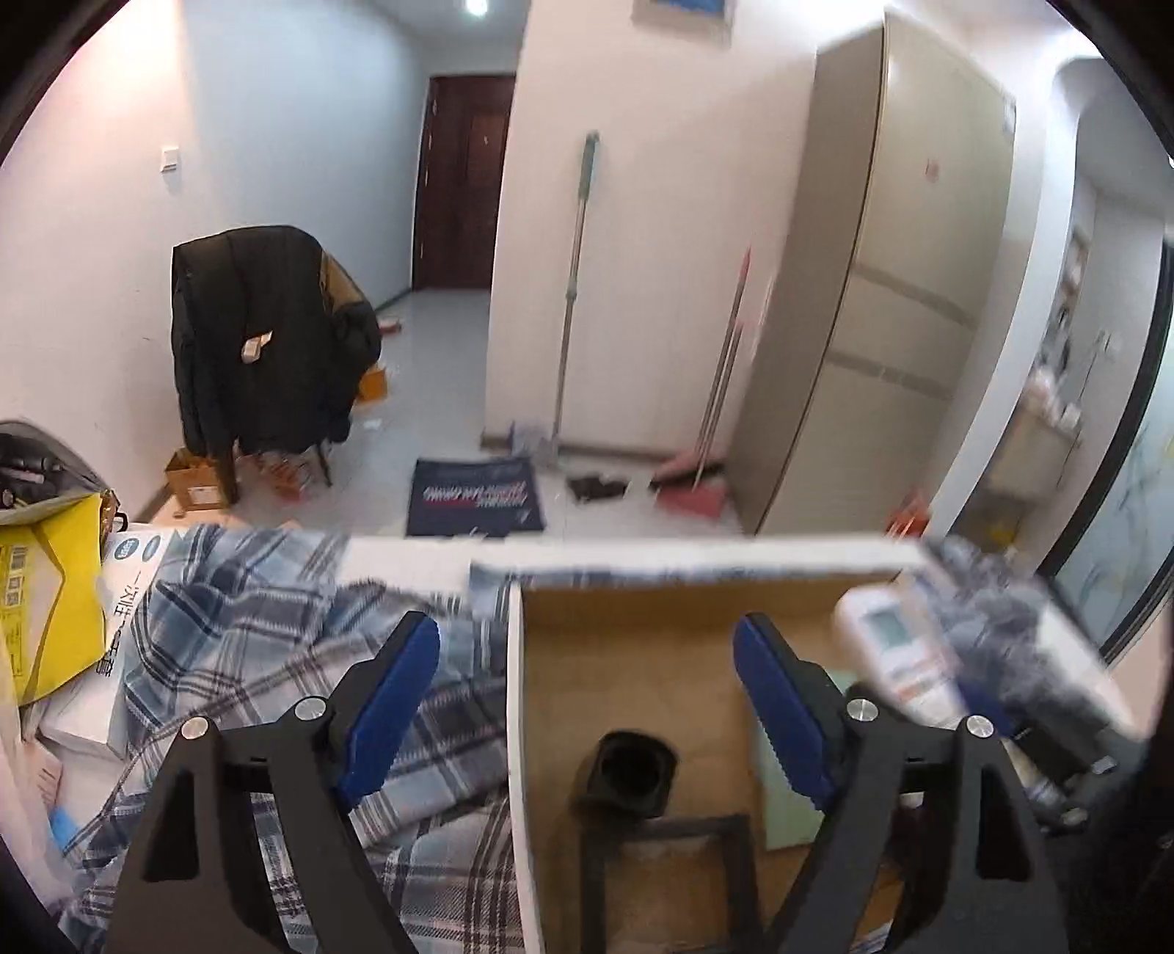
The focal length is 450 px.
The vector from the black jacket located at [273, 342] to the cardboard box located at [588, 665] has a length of 117.6 cm.
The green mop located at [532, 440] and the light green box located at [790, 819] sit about 156.4 cm from each other.
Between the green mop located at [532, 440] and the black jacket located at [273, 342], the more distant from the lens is the green mop.
